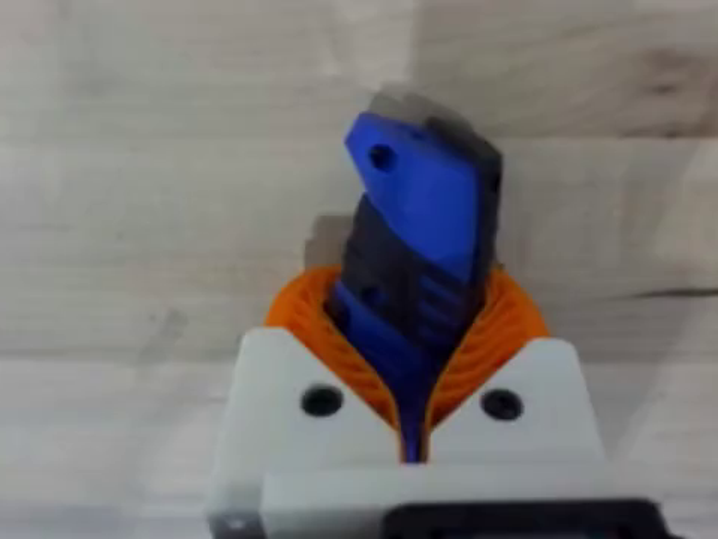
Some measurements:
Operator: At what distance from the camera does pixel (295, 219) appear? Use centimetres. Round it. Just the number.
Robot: 19
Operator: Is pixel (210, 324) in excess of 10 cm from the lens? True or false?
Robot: True.
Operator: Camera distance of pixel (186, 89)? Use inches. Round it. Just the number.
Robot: 7
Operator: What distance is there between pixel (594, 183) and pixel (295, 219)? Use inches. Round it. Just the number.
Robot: 4
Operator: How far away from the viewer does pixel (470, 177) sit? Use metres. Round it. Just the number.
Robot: 0.16
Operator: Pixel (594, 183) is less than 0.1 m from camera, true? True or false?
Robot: False.
